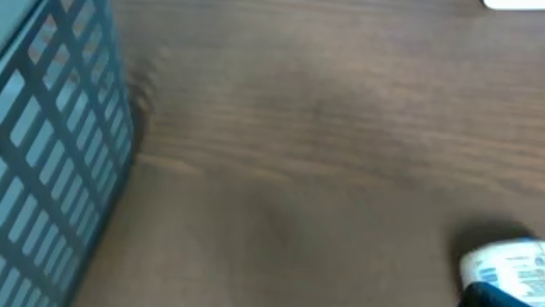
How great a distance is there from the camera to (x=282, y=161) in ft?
1.615

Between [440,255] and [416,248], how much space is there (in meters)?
0.018

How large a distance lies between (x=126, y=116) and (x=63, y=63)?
127 mm

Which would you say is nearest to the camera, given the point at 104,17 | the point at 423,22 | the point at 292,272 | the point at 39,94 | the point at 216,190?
the point at 39,94

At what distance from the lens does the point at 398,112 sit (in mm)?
514

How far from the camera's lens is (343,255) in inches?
17.80

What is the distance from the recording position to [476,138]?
0.500 meters

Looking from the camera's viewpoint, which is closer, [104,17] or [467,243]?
[104,17]

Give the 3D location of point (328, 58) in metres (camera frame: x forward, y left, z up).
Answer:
(0.544, -0.052, 0.093)

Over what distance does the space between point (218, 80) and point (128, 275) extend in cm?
20.4

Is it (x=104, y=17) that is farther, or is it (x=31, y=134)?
(x=104, y=17)

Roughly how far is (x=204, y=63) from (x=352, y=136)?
0.162m

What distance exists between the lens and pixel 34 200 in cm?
29.9

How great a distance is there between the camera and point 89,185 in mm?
375

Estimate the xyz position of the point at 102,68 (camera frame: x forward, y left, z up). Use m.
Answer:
(0.342, 0.110, 0.055)

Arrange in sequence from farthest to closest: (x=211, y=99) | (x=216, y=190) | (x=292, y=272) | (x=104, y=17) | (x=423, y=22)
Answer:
(x=423, y=22)
(x=211, y=99)
(x=216, y=190)
(x=292, y=272)
(x=104, y=17)

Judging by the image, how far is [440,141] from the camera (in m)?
0.499

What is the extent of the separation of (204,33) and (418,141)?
0.770 feet

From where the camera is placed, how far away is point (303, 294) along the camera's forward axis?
0.438 m

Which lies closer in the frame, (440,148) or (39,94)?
(39,94)

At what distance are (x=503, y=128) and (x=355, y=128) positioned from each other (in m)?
0.123

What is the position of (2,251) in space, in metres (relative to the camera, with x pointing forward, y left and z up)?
(0.279, 0.144, -0.053)

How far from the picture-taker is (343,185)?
0.481 meters
